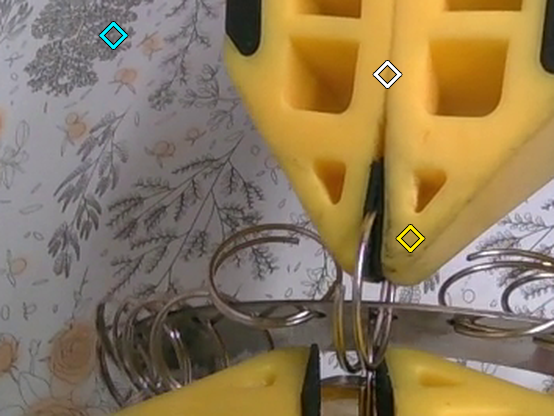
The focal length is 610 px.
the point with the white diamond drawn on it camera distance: 79 mm
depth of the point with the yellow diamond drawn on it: 80 mm
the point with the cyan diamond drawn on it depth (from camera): 422 mm
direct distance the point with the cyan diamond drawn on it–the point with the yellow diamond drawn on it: 386 mm
